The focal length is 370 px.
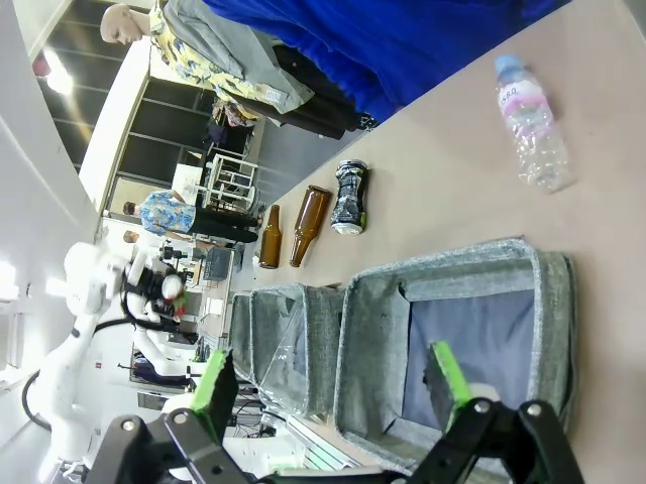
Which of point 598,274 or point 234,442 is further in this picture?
point 234,442

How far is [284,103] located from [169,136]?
4611 mm

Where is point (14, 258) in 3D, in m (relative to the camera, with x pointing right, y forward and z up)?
(-2.818, 2.473, -0.083)

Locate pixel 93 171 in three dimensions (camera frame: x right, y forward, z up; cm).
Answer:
(-319.8, 429.4, 108.1)

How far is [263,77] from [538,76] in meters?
0.99

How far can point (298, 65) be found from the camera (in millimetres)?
1194

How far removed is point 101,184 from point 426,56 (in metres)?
5.20

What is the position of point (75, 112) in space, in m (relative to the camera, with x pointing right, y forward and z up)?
(-3.245, 3.750, 1.796)

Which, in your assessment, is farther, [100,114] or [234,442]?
[100,114]

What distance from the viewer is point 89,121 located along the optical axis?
408.8cm

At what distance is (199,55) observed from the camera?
113.9 centimetres

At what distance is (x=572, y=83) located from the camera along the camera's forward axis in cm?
29.9

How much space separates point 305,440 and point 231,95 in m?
1.27

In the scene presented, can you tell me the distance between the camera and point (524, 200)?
35.2cm

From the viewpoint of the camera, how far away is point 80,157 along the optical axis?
4.08 metres

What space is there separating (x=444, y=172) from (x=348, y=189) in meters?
0.21

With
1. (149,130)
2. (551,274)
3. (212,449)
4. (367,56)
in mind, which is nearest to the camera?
(212,449)

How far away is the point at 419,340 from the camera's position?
452 millimetres

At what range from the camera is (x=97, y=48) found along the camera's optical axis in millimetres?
3749

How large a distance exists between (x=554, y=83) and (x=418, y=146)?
0.828ft

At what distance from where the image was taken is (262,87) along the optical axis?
3.837ft

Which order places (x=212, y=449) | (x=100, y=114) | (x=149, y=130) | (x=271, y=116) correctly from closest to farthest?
(x=212, y=449) < (x=271, y=116) < (x=100, y=114) < (x=149, y=130)

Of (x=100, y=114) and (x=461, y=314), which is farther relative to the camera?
(x=100, y=114)
